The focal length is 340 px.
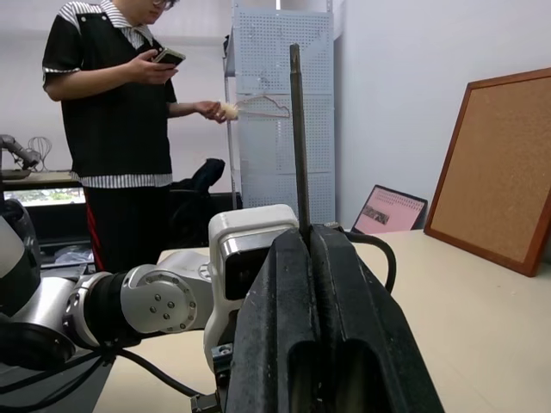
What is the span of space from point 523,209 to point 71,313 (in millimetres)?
719

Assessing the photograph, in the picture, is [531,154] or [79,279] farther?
[531,154]

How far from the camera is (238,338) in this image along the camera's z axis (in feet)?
0.204

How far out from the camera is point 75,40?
3.093ft

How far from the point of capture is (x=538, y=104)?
2.017 feet

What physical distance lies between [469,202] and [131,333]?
2.387ft

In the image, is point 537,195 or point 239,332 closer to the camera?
point 239,332

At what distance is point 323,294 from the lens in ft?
0.232

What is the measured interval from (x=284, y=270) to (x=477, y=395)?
362 millimetres

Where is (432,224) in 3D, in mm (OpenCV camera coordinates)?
(401, 44, 832)

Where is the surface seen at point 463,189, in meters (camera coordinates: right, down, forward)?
(0.437, -0.038, 0.758)

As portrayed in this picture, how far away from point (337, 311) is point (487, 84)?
2.837 feet

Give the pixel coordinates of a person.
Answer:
(120, 129)

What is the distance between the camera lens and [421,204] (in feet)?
3.385

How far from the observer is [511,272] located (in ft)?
1.974

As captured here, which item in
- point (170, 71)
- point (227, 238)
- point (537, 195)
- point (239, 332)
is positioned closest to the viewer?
point (239, 332)

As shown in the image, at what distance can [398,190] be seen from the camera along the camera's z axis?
3.861 feet

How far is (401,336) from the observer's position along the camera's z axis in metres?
0.061
